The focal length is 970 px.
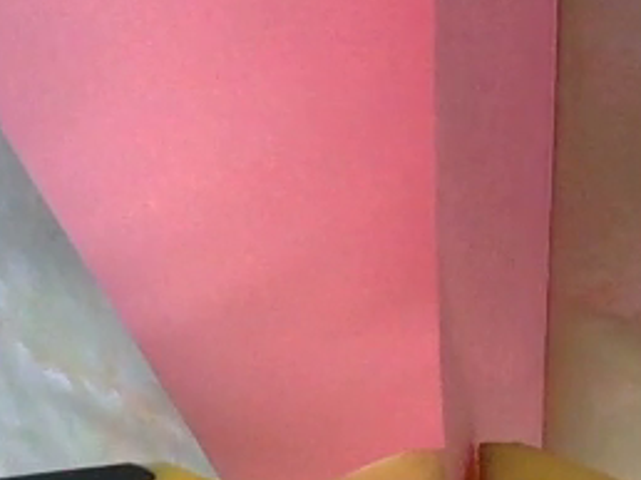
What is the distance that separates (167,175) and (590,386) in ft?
0.258

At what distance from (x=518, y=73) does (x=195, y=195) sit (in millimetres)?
73

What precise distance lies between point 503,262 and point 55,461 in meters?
0.225

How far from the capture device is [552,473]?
3.31 inches

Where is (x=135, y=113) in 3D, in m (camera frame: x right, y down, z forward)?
(-0.030, -0.021, 0.161)

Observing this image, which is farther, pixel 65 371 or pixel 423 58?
pixel 65 371

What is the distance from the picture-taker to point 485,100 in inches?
3.87

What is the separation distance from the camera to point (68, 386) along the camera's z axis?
269 mm

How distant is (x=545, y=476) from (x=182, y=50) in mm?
85

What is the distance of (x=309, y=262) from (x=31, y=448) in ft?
0.667

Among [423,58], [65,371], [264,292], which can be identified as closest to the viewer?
[423,58]

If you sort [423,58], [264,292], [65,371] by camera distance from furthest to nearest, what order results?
[65,371], [264,292], [423,58]

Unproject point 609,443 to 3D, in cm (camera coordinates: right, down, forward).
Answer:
(3.5, 2.4, 11.7)

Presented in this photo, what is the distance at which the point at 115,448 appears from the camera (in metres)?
0.258

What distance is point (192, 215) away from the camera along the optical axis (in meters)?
0.162

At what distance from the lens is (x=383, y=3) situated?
0.356 feet

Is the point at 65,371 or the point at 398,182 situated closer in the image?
the point at 398,182

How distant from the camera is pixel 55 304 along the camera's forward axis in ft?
0.831

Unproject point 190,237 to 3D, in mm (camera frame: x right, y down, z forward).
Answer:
(-21, -1, 167)

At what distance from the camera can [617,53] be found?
94mm

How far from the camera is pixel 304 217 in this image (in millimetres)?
139

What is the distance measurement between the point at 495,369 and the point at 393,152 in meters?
0.030
